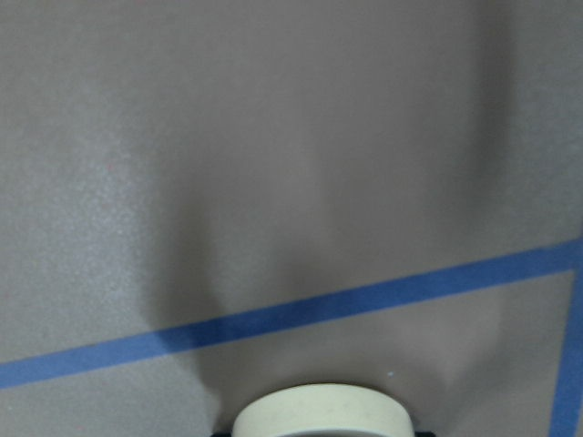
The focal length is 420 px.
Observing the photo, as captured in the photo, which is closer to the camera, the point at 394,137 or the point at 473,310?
the point at 394,137

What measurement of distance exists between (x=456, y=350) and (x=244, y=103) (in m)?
0.103

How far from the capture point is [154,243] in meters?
0.109

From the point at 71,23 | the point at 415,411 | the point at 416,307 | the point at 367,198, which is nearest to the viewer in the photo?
the point at 71,23

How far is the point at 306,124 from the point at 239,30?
0.023m

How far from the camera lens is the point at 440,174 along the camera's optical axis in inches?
3.96

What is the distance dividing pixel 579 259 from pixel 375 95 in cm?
7.8

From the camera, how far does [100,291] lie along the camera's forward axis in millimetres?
117

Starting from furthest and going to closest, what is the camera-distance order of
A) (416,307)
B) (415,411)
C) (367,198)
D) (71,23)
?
(415,411) → (416,307) → (367,198) → (71,23)

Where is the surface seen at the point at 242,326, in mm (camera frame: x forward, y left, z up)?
(127, 15, -32)

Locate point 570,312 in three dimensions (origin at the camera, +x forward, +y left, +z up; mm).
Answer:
(128, -85, -28)

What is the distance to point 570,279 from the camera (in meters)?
0.121

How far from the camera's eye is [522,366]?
141mm

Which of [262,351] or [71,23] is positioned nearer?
[71,23]

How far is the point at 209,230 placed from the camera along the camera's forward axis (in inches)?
4.23

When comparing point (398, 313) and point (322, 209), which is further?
point (398, 313)

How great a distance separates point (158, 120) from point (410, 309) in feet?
0.283

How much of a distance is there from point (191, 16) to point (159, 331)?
0.088 meters

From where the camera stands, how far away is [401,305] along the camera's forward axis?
0.124 metres

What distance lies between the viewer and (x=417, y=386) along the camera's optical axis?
14.5 cm

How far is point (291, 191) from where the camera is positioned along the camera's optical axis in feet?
0.333

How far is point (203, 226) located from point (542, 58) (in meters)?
0.084

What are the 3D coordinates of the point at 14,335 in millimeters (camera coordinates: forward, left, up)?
(126, 83, -34)
